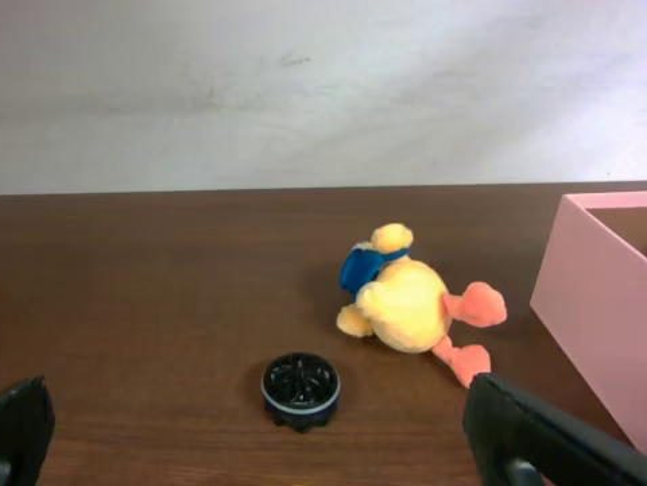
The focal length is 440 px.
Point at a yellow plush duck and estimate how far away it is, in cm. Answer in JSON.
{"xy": [405, 308], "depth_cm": 30.5}
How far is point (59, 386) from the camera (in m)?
0.330
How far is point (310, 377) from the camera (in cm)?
29.0
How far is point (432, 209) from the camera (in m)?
0.538
